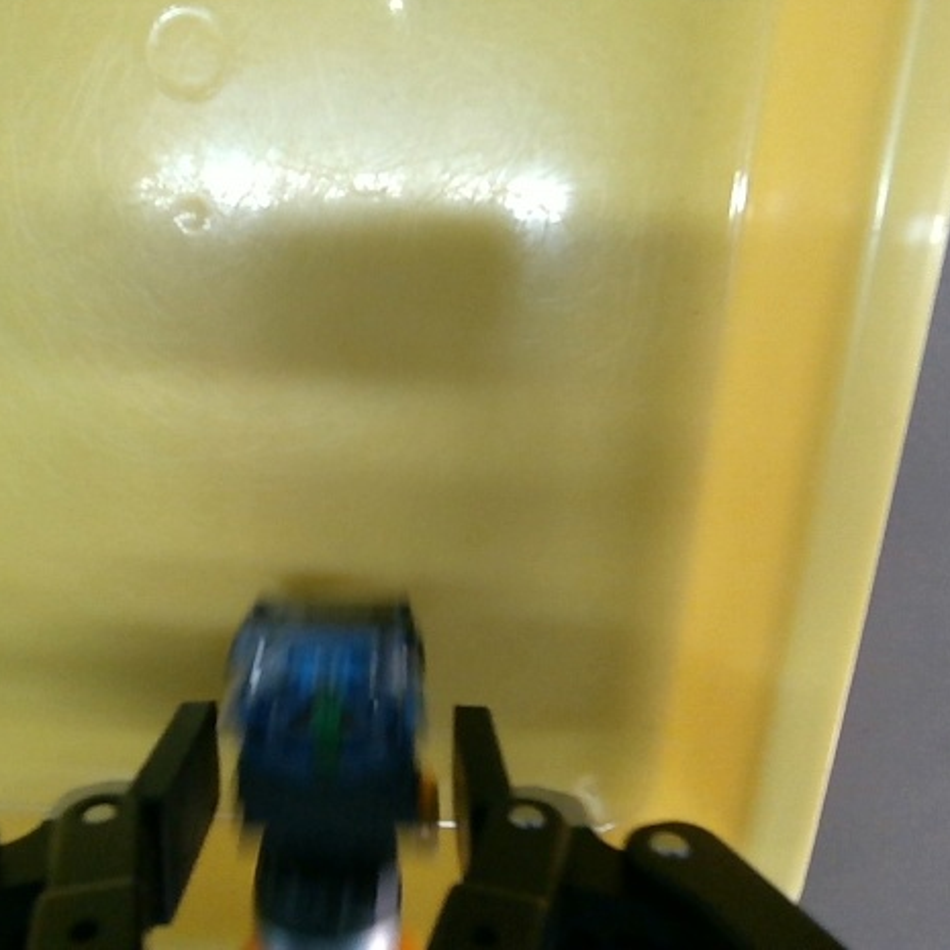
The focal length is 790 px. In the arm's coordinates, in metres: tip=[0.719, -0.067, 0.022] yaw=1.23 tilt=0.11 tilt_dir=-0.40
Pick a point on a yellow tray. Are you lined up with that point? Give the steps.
Yellow tray: pixel (166, 297)
Spot straight below the gripper: (339, 750)
Offset right in the image ≈ -0.034 m
Offset up in the image ≈ 0.092 m
Image right, in the arm's axes = (cos(yaw), sin(yaw)) = (cos(1.23), sin(1.23)) = (0.334, 0.942)
Image up, in the arm's axes = (-sin(yaw), cos(yaw)) = (-0.942, 0.334)
Move = offset right · image right + offset up · image up = -0.034 · (0.334, 0.942) + 0.092 · (-0.942, 0.334) = (-0.098, -0.001) m
New position = tip + move = (0.719, -0.067) + (-0.098, -0.001) = (0.621, -0.068) m
Length of the move = √((-0.098)² + (-0.001)²) = 0.098 m
Lined up (within 0.02 m)? 0.098 ≥ 0.02, so no
